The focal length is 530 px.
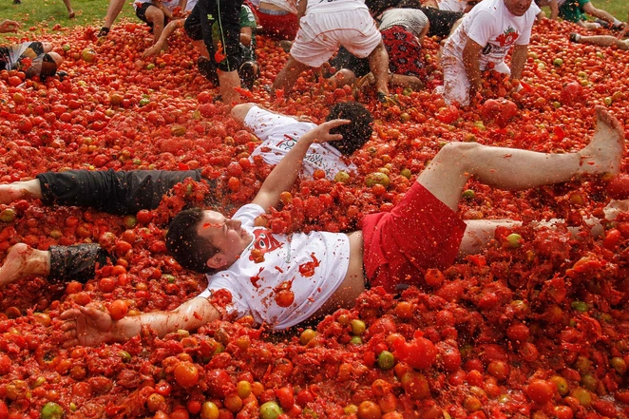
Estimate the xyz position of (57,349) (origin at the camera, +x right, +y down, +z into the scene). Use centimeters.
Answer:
(-149, 81, 306)

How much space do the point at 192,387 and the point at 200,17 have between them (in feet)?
17.1

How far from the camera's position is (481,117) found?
6.17 metres

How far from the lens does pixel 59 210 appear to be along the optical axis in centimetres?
421

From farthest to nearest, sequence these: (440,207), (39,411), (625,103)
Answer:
(625,103) > (440,207) > (39,411)

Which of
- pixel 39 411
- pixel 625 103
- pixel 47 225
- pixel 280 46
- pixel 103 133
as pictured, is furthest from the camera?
pixel 280 46

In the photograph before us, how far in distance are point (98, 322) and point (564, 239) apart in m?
2.85

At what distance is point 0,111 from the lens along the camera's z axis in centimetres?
552

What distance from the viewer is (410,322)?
10.7ft

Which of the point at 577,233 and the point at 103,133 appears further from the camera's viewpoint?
the point at 103,133

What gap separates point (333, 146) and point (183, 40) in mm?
4626

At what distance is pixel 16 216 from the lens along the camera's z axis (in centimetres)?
412

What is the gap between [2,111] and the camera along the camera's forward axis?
5.48 m

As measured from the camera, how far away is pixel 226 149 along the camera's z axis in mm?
4916

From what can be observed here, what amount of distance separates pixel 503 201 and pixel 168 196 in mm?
2701

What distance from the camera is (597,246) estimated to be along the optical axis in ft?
11.1

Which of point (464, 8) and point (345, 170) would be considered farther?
point (464, 8)

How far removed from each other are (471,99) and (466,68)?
1.22 feet

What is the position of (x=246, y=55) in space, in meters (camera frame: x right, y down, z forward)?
(-0.92, -2.08, 7.12)

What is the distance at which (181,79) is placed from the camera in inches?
277

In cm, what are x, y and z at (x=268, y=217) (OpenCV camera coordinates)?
(-34, 6, 386)

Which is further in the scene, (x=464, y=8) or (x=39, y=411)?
(x=464, y=8)

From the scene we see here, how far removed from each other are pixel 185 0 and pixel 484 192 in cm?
632
